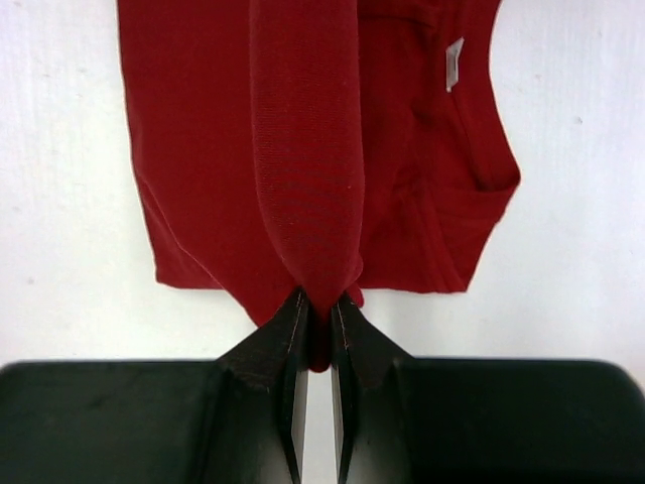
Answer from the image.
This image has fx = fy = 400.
[request] Distance from the point at <169, 187> to the point at <243, 132>?
[A] 0.06 m [B] 0.03 m
[reply] [A] 0.06 m
[request] Estimate the camera's range to the point at <243, 132>.
[A] 0.22 m [B] 0.12 m [C] 0.41 m
[reply] [A] 0.22 m
[request] please estimate depth for the point at <310, 227>
[A] 0.07 m [B] 0.28 m [C] 0.14 m
[reply] [C] 0.14 m
[request] camera distance: the point at <189, 345> less than the point at <169, 187>?
[A] Yes [B] No
[reply] [B] No
[request] Determine whether the point at <204, 201> or the point at <122, 129> is closer to the camera.
[A] the point at <204, 201> [B] the point at <122, 129>
[reply] [A] the point at <204, 201>
